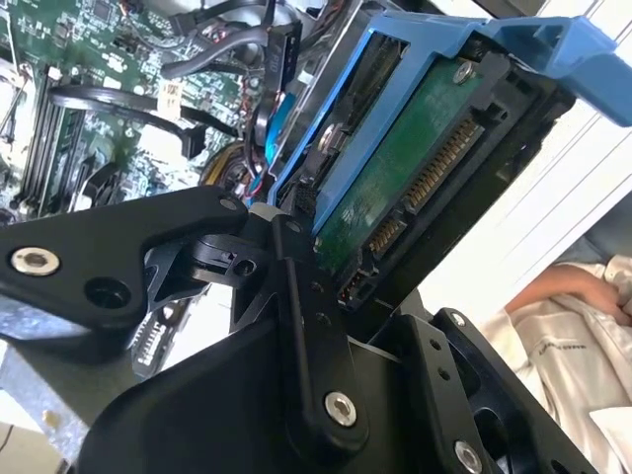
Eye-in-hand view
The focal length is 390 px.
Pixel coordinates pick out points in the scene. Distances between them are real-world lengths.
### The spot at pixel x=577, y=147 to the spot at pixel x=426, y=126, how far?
roughly 38.3 centimetres

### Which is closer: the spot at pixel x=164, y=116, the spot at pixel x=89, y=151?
the spot at pixel x=164, y=116

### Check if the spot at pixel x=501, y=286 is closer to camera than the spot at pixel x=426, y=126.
no

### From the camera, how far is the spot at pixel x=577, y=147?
roughly 39.3 centimetres

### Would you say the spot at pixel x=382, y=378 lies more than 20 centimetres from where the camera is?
no

